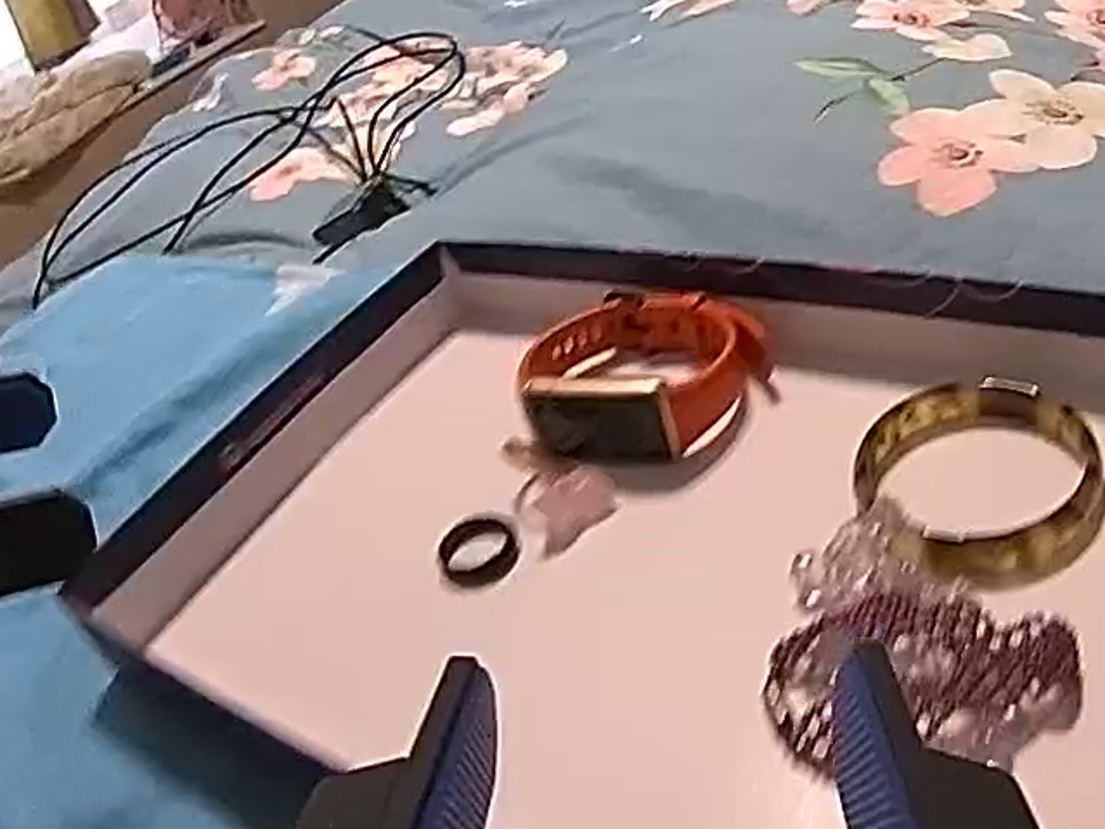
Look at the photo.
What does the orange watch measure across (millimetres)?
The real width of the orange watch is roughly 70 mm.

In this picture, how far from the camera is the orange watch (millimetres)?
In this image, the depth of the orange watch is roughly 288 mm.

